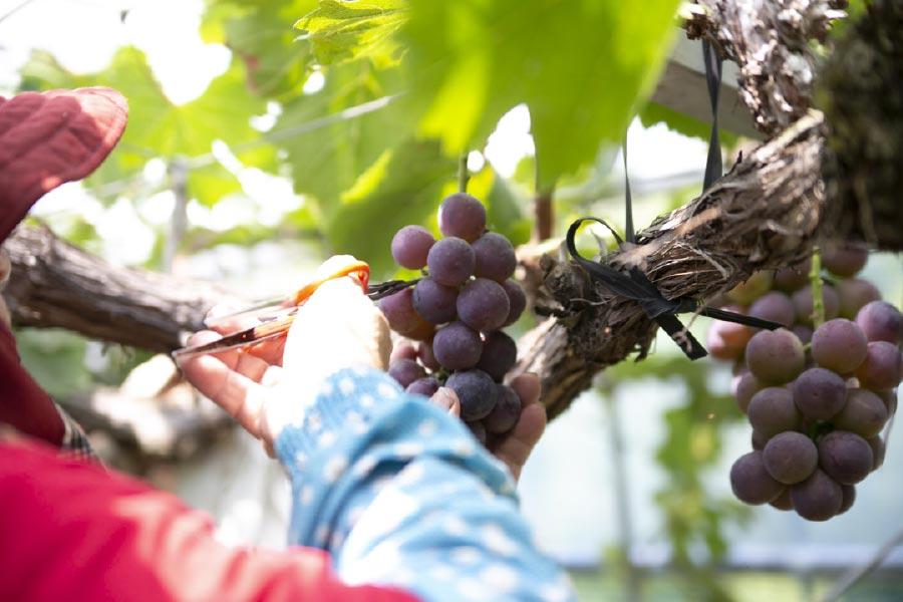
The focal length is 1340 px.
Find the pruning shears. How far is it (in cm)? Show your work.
Location: (289, 308)
Edges: (173, 356), (413, 282)
Size in pixels = √((413 − 173)² + (356 − 282)²) = 251 px
Real size ≈ 16.5 cm
Distance = focal length × real size ÷ size in pixels = 1340 × 16.5 ÷ 251 = 88.1 cm
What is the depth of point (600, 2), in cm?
69.3
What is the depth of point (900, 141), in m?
0.694
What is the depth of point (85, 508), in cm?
67.1
